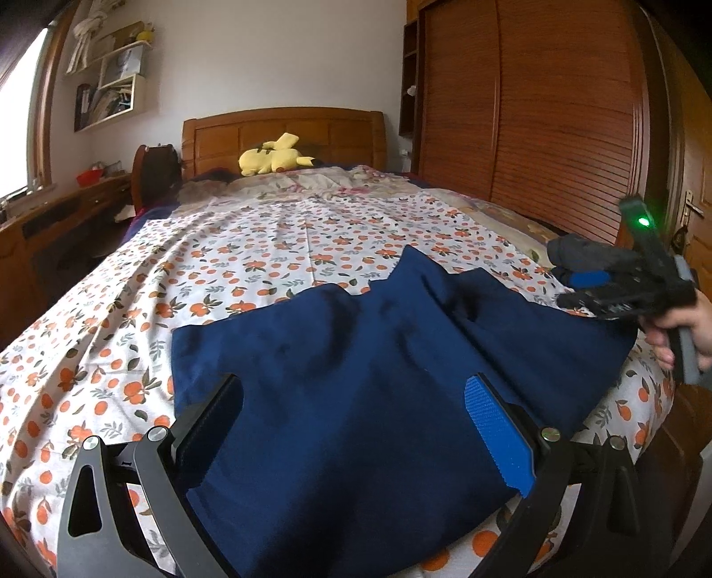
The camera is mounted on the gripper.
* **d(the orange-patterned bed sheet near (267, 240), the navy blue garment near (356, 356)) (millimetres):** 465
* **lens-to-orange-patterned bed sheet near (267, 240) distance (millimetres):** 645
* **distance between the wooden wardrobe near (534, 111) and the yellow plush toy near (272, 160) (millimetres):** 1474
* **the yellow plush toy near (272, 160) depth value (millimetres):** 1512
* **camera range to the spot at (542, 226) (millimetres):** 793
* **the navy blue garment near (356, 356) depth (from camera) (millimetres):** 289
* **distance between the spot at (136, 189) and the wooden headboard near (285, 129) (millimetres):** 1129
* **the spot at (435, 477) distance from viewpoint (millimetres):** 160
